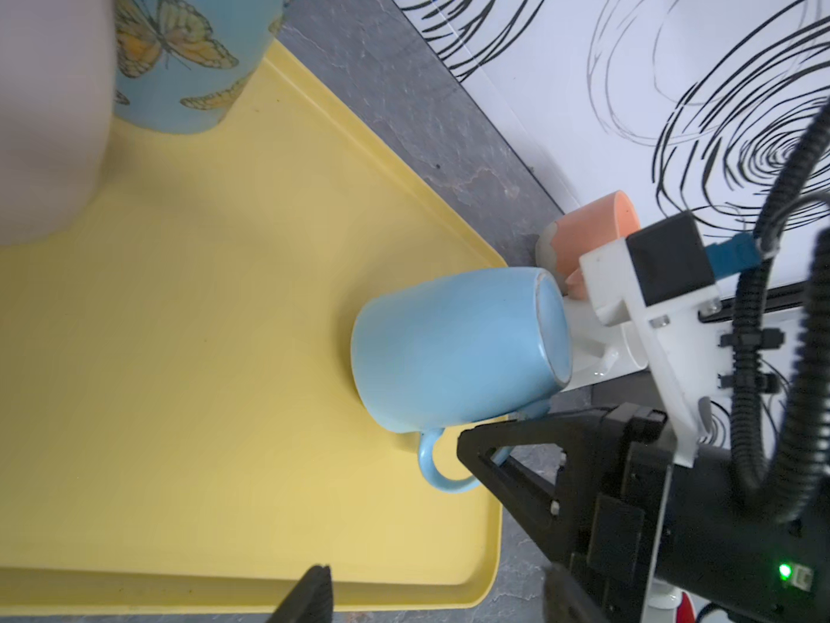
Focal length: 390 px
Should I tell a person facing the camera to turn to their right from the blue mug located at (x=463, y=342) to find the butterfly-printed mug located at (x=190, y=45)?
yes
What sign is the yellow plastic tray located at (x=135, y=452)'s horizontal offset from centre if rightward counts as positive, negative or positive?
negative
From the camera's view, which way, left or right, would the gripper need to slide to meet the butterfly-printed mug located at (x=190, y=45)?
left
